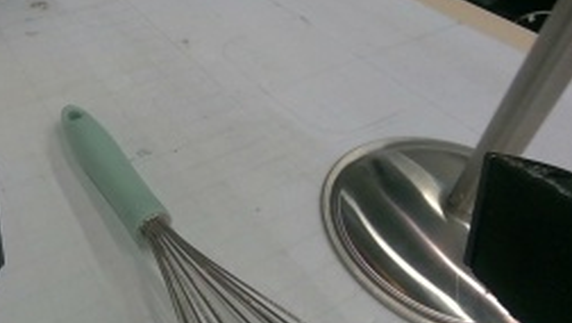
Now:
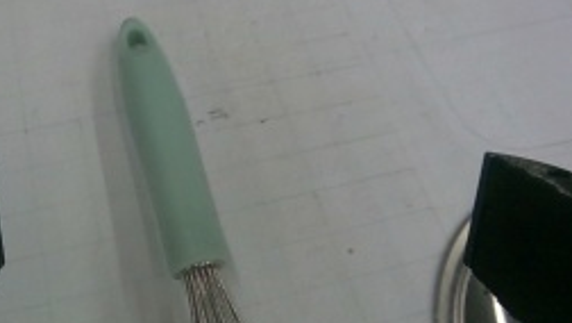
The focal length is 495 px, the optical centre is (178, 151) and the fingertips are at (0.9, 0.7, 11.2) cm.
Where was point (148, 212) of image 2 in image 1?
[108, 215]
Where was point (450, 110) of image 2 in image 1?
[299, 120]
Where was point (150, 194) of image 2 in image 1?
[106, 197]
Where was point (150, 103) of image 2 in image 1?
[94, 143]
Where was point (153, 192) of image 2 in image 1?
[108, 193]
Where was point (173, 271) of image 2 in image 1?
[133, 233]
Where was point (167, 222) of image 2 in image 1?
[121, 205]
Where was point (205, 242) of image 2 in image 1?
[150, 205]
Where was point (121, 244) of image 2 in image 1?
[91, 241]
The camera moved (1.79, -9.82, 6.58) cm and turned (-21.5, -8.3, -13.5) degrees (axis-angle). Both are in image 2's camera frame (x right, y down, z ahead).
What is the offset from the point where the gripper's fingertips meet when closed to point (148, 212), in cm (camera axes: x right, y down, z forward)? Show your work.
In image 1: (108, 215)
Lens distortion: small
Without the rotation = (108, 215) rotated by (21.5, 8.3, 13.5) degrees = (189, 18)
Shift in y = 18 - 212 = -194 px
Pixels from centre = 18 - 151 = -133 px
Depth = (focal length × move down - pixels from centre × move ahead) / shift = (495 × (-9.82) - (-133) × 6.58) / (-194) = (-4860.9 - (-875.14)) / (-194) = -3985.76 / (-194) = 20.5 cm
Right of the camera = (x - centre x) × depth / focal length = (148 - 178) × 20.5 / 495 = -1.2 cm
Down from the camera = (y - centre y) × depth / focal length = (212 - 151) × 20.5 / 495 = 2.5 cm
From the fingertips = (right, down, depth) - fingertips = (-1.2, 2.5, 20.5) - (0.9, 0.7, 11.2) = (-2.1, 1.8, 9.3) cm
If I closed now, would that point be between the fingertips? no
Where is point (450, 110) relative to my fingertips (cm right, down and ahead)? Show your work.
In image 1: (299, 120)
Lens distortion: small
Without the rotation = (299, 120) rotated by (21.5, 8.3, 13.5) degrees = (422, -41)
Shift in y = -41 - 110 = -151 px
Pixels from centre = -41 - 151 = -192 px
Depth = (focal length × move down - pixels from centre × move ahead) / shift = (495 × (-9.82) - (-192) × 6.58) / (-151) = (-4860.9 - (-1263.36)) / (-151) = -3597.54 / (-151) = 23.8 cm
Right of the camera = (x - centre x) × depth / focal length = (450 - 178) × 23.8 / 495 = 13.1 cm
Down from the camera = (y - centre y) × depth / focal length = (110 - 151) × 23.8 / 495 = -2.0 cm
From the fingertips = (right, down, depth) - fingertips = (13.1, -2.0, 23.8) - (0.9, 0.7, 11.2) = (12.2, -2.7, 12.6) cm
If I closed now, would that point be between the fingertips? no
